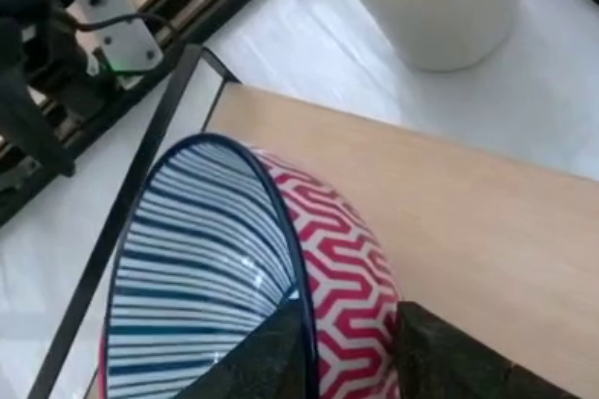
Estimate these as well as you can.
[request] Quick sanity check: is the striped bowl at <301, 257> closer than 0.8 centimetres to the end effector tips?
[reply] No
